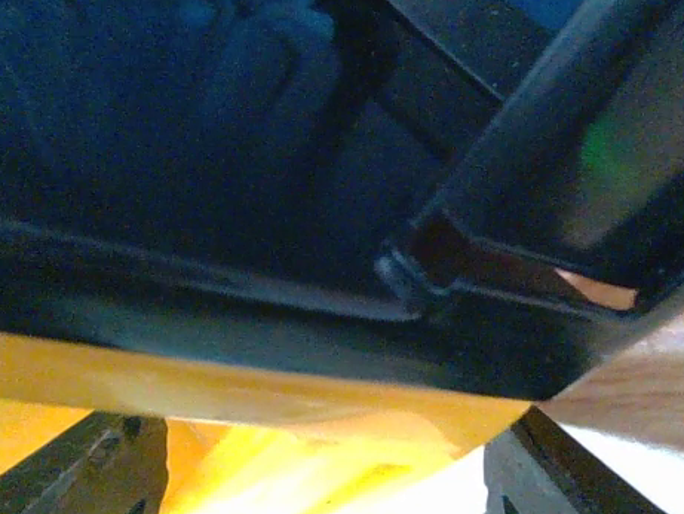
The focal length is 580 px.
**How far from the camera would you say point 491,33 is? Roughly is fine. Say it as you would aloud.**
ninety millimetres

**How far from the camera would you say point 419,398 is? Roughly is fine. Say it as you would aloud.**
seventy-six millimetres

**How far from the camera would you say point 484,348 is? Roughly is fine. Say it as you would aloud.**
seventy-two millimetres

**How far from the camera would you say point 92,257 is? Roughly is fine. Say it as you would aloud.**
fifty-six millimetres

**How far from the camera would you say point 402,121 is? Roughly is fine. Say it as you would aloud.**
eighty-nine millimetres

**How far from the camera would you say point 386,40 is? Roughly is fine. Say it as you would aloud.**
ninety-six millimetres

